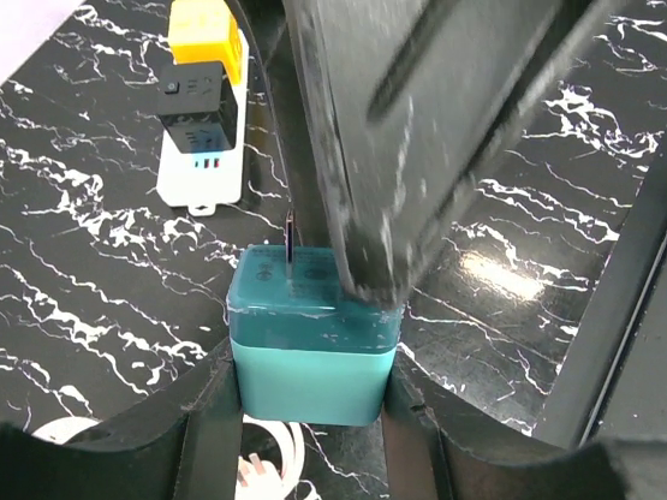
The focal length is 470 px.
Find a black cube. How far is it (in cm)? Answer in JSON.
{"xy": [197, 102], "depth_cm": 41.9}
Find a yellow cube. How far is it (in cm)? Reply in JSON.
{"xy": [203, 35], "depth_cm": 44.8}
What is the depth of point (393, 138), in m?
0.083
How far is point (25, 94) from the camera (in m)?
0.562
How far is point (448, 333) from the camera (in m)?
0.415
